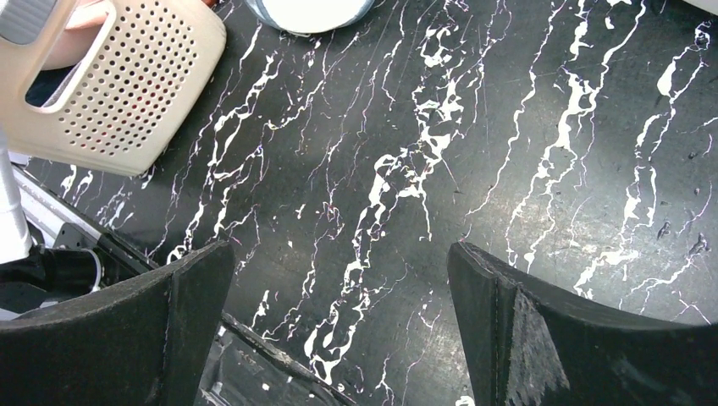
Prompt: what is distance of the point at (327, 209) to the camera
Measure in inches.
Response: approx. 14.2 inches

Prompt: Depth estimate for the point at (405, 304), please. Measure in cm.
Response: approx. 31.6 centimetres

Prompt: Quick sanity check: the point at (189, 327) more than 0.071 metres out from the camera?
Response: yes

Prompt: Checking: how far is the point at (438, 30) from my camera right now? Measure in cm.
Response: approx. 34.8 centimetres

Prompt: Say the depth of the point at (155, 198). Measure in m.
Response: approx. 0.453 metres

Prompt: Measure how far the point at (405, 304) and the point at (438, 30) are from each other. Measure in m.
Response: approx. 0.257 metres

